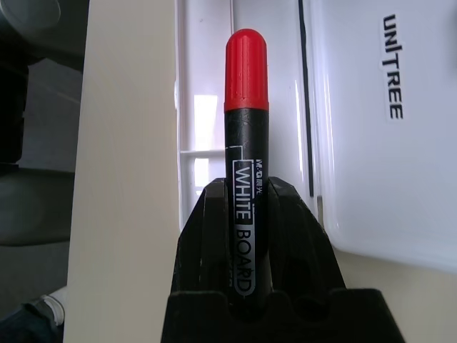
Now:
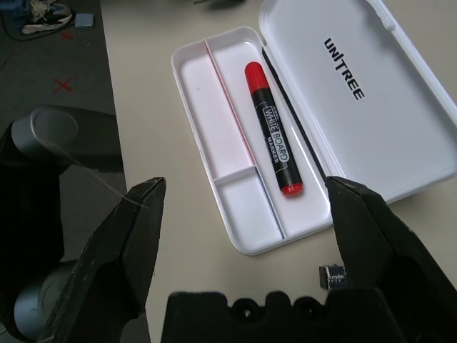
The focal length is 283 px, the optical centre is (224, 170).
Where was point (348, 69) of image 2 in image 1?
[399, 72]
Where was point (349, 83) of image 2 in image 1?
[391, 91]
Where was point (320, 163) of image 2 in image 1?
[313, 174]
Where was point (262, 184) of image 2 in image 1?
hidden
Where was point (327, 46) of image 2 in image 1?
[386, 25]
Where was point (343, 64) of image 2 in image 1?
[395, 62]
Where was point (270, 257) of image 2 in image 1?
hidden
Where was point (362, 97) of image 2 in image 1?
[399, 118]
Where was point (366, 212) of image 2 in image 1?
on the gripper
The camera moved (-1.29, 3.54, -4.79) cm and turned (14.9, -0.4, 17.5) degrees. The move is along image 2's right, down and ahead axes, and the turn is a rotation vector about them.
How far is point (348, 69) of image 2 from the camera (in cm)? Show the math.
Match in image 1: (399, 72)
Lens distortion: small
Corrected for the turn = (399, 72) rotated by (-14.9, 0.4, -17.5) degrees = (364, 104)
Disparity in y = 104 - 69 = 35 px
Pixels from centre = 104 - 170 = -66 px
Depth = (focal length · move down - pixels from centre · move ahead) / disparity = (283 · 3.54 - (-66) · (-4.79)) / 35 = (1001.82 - 316.14) / 35 = 685.68 / 35 = 19.6 cm
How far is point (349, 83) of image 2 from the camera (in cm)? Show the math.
Match in image 1: (391, 91)
Lens distortion: small
Corrected for the turn = (391, 91) rotated by (-14.9, 0.4, -17.5) degrees = (365, 122)
Disparity in y = 122 - 83 = 39 px
Pixels from centre = 122 - 170 = -48 px
Depth = (focal length · move down - pixels from centre · move ahead) / disparity = (283 · 3.54 - (-48) · (-4.79)) / 39 = (1001.82 - 229.92) / 39 = 771.9 / 39 = 19.8 cm
